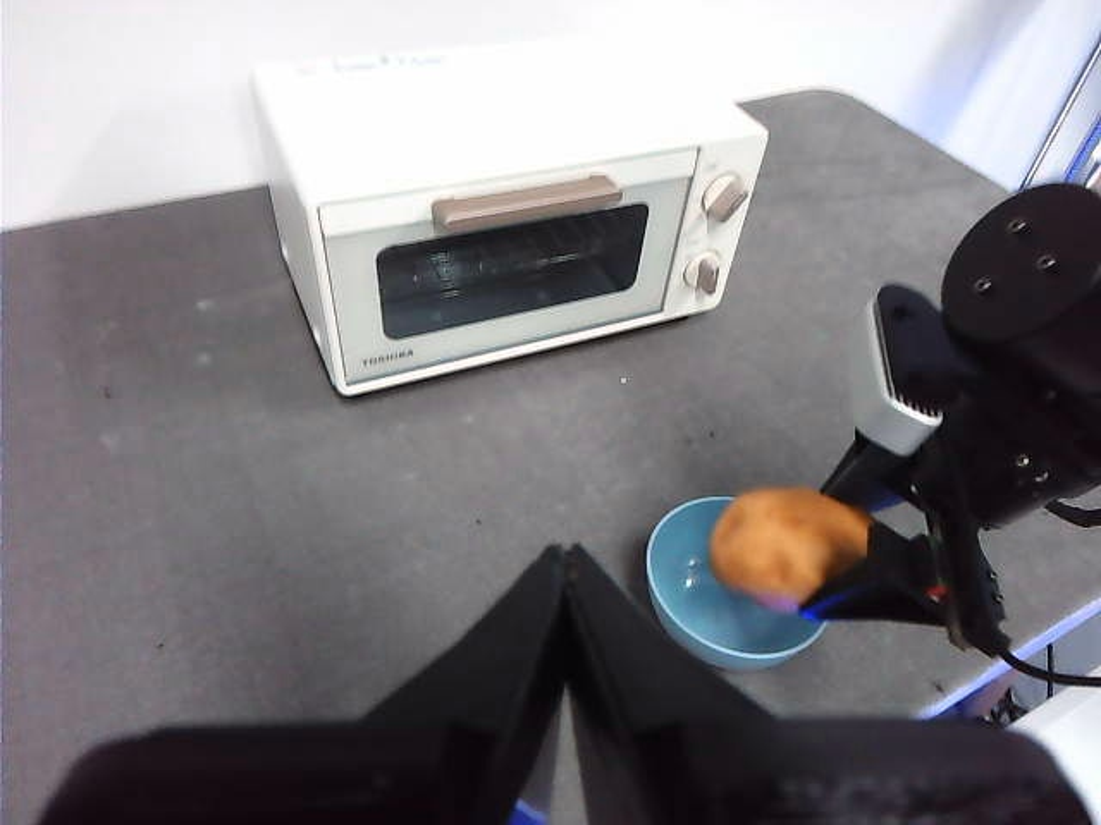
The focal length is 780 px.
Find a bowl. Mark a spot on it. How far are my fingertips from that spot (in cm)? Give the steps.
Where the fingertips would meet: at (569, 601), depth ≈ 12.3 cm
Bowl: at (709, 604), depth ≈ 53.2 cm
Forward = object depth - fingertip depth = 53.2 - 12.3 = 40.9 cm
Right of the fingertips ≈ 9.8 cm
Down from the fingertips ≈ 10.0 cm
Straight-line distance = √(forward² + right² + down²) = √(40.9² + 9.8² + 10.0²) = 43.2 cm
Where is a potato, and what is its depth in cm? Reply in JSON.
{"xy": [787, 538], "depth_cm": 41.9}
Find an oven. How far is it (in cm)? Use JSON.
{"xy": [498, 207], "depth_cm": 52.5}
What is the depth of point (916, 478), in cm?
38.2
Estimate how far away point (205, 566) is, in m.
0.532
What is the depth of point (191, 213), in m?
0.810
